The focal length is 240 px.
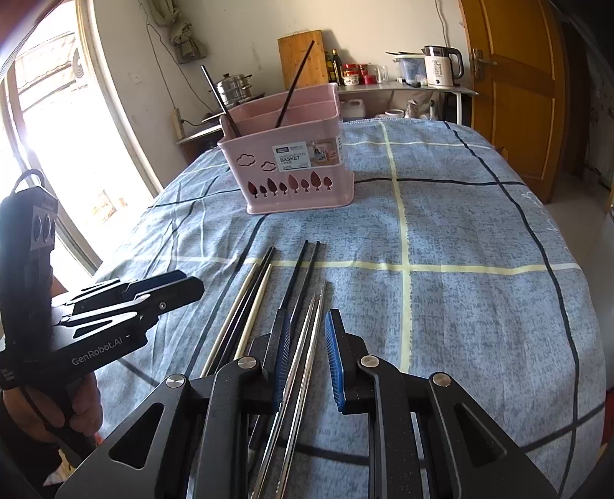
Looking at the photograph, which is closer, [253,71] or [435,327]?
[435,327]

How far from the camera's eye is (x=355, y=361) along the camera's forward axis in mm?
80

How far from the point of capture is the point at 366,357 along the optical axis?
80mm

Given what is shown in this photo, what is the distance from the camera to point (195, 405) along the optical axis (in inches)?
2.45

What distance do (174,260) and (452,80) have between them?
1335 mm

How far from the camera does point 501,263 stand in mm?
163

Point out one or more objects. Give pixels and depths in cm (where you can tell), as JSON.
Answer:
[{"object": "kettle", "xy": [441, 69]}, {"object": "tablecloth", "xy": [479, 245], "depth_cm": 18.3}]

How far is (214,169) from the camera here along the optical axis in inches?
20.00

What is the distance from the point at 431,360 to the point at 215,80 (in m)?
2.03

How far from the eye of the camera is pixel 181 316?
0.22 meters

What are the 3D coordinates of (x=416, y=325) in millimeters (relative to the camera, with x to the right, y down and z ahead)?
(82, 50, 156)

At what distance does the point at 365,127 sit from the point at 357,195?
29.2 cm

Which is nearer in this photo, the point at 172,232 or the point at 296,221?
the point at 296,221

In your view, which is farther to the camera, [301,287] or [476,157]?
[476,157]

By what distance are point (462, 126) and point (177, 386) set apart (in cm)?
63.5

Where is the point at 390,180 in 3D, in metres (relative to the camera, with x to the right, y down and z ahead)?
(0.116, -0.106, 0.295)

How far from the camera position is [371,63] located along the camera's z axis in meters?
1.09

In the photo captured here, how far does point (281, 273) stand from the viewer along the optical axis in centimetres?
22.6
